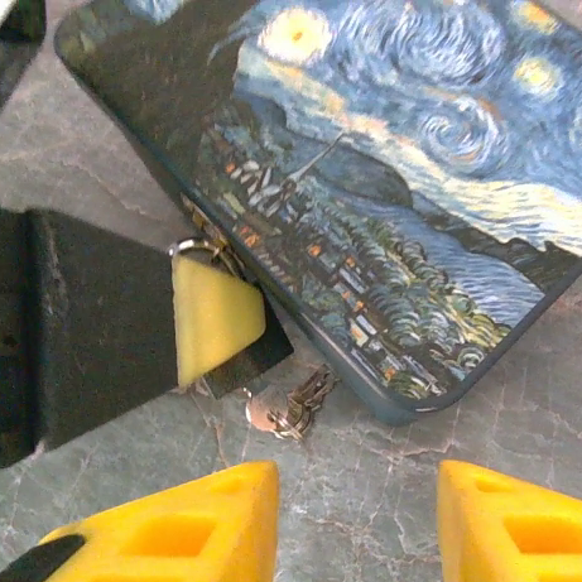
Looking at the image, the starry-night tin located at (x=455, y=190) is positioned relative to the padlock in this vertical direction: up.
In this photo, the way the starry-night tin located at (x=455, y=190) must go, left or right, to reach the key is left.
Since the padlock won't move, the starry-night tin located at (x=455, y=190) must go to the left in the image to meet it.
